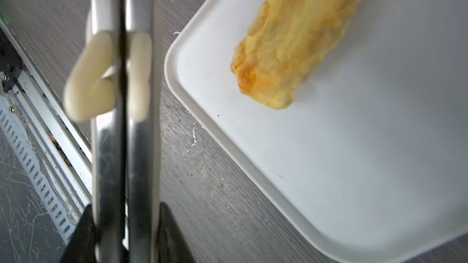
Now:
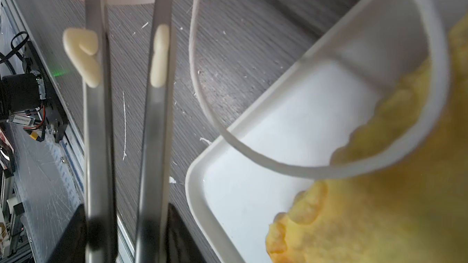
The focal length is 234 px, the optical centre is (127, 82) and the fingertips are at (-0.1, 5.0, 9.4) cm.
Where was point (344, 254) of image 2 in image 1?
[278, 39]
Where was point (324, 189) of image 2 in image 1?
[268, 5]
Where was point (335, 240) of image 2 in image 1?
[274, 32]
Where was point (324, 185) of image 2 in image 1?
[267, 2]
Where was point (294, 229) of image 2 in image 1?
[251, 40]
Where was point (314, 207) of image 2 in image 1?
[263, 18]
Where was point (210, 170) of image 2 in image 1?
[182, 54]
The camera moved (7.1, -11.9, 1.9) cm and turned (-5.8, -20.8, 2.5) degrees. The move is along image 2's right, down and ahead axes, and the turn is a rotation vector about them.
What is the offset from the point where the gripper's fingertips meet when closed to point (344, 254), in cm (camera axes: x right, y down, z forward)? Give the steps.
Same point in image 1: (278, 39)
Lens distortion: small
Corrected for the turn = (278, 39) rotated by (5.8, 20.8, -2.5) degrees = (450, -23)
Disparity in y = -23 - 254 = -277 px
Pixels from centre = -23 - 82 = -105 px
Depth = (focal length * move down - pixels from centre * move ahead) / disparity = (234 * (-11.9) - (-105) * 1.9) / (-277) = (-2784.6 - (-199.5)) / (-277) = -2585.1 / (-277) = 9.3 cm
Right of the camera ≈ 8.7 cm
Down from the camera ≈ 6.4 cm
Offset = (right, down, depth) - fingertips = (8.7, 6.4, 9.3) - (-0.1, 5.0, 9.4) = (8.8, 1.4, -0.1) cm
Between the fingers? no
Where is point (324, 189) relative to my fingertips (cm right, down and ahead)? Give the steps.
Same point in image 1: (268, 5)
Lens distortion: small
Corrected for the turn = (268, 5) rotated by (5.8, 20.8, -2.5) degrees = (433, -71)
Disparity in y = -71 - 189 = -260 px
Pixels from centre = -71 - 82 = -153 px
Depth = (focal length * move down - pixels from centre * move ahead) / disparity = (234 * (-11.9) - (-153) * 1.9) / (-260) = (-2784.6 - (-290.7)) / (-260) = -2493.9 / (-260) = 9.6 cm
Right of the camera ≈ 8.2 cm
Down from the camera ≈ 4.1 cm
Offset = (right, down, depth) - fingertips = (8.2, 4.1, 9.6) - (-0.1, 5.0, 9.4) = (8.3, -0.9, 0.2) cm
Between the fingers? no
